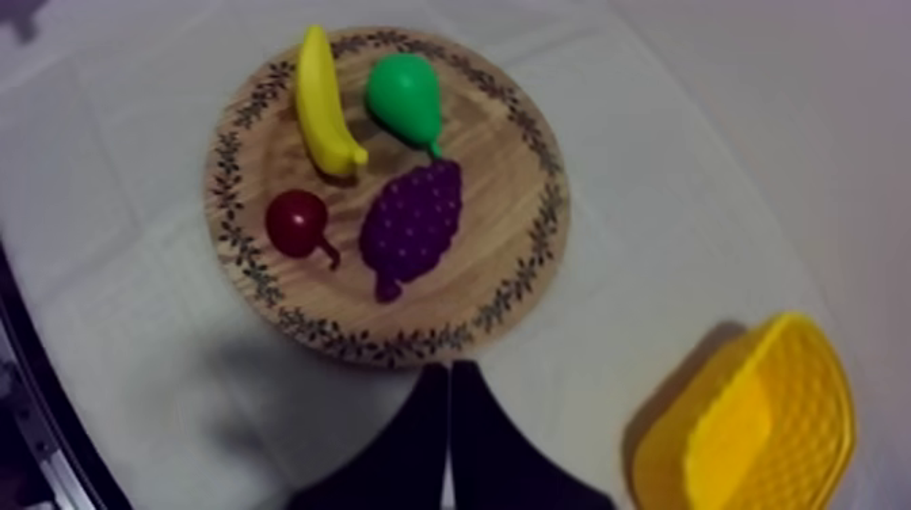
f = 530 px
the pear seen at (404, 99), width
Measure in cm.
About 6.4 centimeters
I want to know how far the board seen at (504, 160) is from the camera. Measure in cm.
About 47.3 centimeters
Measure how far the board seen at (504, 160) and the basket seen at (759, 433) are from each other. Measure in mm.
About 393 millimeters
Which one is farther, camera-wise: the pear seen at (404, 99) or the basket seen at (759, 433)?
The basket
